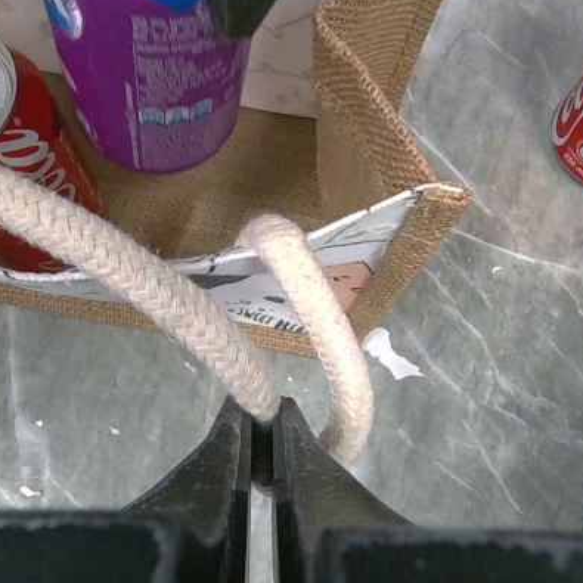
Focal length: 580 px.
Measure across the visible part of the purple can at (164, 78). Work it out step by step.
Real span ≈ 5.8 cm
Edges: (65, 78), (242, 78)
Span in the image = 242 - 65 = 177 px
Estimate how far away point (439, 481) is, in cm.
28.1
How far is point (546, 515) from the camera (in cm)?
28.0
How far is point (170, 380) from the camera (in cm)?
28.5
